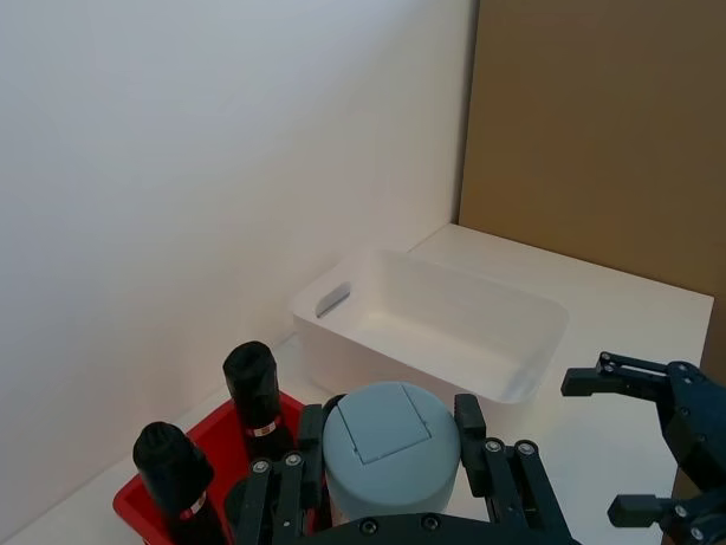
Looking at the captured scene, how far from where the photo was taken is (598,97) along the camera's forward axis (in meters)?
0.752

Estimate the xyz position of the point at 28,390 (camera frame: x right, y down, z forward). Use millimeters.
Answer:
(-295, 104, 415)

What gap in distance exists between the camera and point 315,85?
58.3cm

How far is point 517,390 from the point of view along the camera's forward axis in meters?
0.588

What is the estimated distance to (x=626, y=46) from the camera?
70.2 cm

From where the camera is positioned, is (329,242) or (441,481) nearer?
(441,481)

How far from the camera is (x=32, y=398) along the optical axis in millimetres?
420

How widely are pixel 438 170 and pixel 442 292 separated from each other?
351 millimetres

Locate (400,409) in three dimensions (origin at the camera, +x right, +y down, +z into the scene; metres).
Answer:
(0.014, 0.051, 0.173)

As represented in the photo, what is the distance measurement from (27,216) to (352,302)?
0.407 metres

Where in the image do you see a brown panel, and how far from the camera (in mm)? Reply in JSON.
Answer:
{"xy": [605, 130], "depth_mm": 766}

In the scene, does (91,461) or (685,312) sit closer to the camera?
(91,461)

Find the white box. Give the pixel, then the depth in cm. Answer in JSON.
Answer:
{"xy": [428, 324], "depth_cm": 68.0}

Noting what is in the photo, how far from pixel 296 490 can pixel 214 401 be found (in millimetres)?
494

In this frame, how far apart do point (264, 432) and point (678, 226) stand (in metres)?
0.729

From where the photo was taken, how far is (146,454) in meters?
0.333

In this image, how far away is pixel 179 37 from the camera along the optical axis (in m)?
0.427

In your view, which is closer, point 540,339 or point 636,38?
point 540,339

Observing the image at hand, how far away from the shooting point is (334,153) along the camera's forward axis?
652 millimetres
